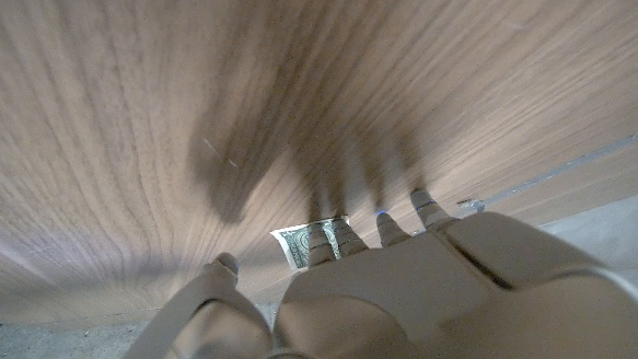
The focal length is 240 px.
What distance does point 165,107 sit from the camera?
9.0 centimetres

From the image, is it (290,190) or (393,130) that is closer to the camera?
(393,130)

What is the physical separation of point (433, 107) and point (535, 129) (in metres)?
0.093

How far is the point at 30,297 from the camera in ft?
0.933

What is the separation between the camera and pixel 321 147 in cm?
12.9

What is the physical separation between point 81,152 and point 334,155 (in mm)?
115

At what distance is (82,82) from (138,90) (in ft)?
0.048

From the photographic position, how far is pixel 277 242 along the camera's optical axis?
0.899ft

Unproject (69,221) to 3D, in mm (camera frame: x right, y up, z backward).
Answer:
(-155, -24, -150)

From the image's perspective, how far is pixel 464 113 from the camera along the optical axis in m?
0.129

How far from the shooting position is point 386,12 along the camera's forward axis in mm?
76

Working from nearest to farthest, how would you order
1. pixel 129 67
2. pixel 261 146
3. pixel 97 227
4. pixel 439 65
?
pixel 129 67 → pixel 439 65 → pixel 261 146 → pixel 97 227

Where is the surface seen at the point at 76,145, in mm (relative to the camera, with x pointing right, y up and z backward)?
(-98, 13, -98)

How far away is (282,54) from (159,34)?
3.5cm

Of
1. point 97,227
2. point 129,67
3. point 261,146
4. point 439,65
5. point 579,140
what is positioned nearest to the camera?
point 129,67

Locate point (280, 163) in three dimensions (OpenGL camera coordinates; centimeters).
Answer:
(-2.2, 0.8, -13.7)

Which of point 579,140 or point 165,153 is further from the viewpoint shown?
point 579,140

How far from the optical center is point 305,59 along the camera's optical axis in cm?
8.4

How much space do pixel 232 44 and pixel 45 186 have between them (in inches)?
4.76

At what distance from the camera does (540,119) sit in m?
0.149

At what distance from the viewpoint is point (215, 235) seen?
0.218 m

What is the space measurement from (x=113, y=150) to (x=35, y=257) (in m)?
0.173

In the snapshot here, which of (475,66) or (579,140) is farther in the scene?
(579,140)
